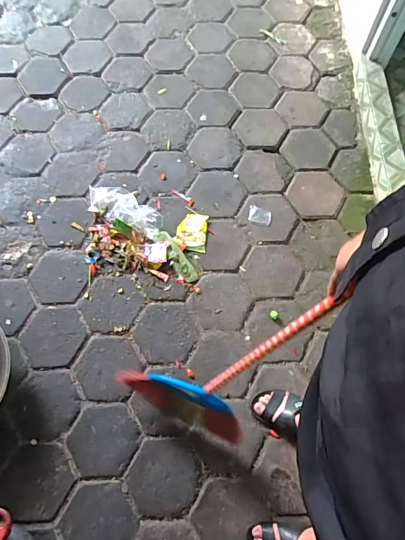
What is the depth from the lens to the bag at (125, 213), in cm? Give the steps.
Edge pixels: (89, 193), (162, 225)
True span parallel to the image plane ≈ 27.4 cm
Apparent span = √((162 − 89)² + (225 − 193)²) = 80 px
Focal length ≈ 390 px
Distance = focal length × true span ÷ apparent span = 390 × 27.4 ÷ 80 = 133.6 cm
